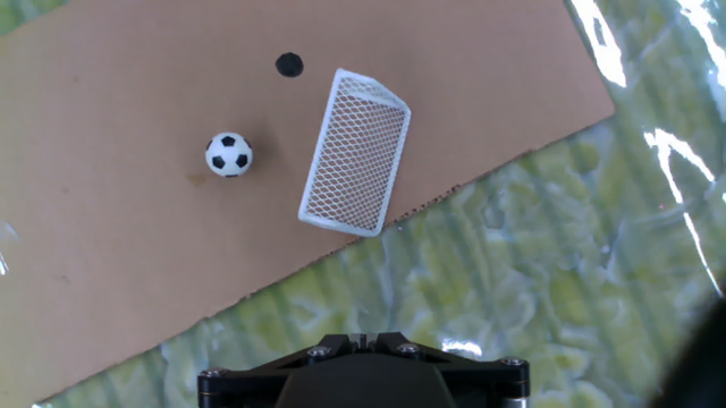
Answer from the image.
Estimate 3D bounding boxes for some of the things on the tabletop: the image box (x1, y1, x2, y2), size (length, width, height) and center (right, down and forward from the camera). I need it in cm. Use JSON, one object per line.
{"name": "white toy soccer goal", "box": [298, 69, 411, 237], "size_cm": [11.4, 6.1, 7.1], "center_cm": [-0.2, -3.4, 40.2]}

